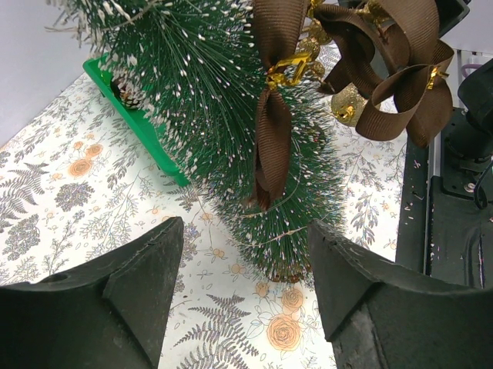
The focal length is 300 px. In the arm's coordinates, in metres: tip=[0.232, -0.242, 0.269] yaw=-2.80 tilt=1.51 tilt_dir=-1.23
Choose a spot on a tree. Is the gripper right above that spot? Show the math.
Tree: at (223, 115)
Spot straight below the gripper: (260, 334)
Error right in the image ≈ -0.005 m
Error up in the image ≈ 0.024 m
Image right, in the arm's axes = (cos(yaw), sin(yaw)) = (cos(-2.80), sin(-2.80)) = (-0.942, -0.335)
Image up, in the arm's axes = (-sin(yaw), cos(yaw)) = (0.335, -0.942)
Move = error right × image right + error up × image up = -0.005 × (-0.942, -0.335) + 0.024 × (0.335, -0.942) = (0.013, -0.021) m
Target = tip + move = (0.232, -0.242) + (0.013, -0.021) = (0.245, -0.263) m
Distance to move = √(0.013² + (-0.021)²) = 0.025 m
Lined up (within 0.02 m)? 0.025 ≥ 0.02, so no
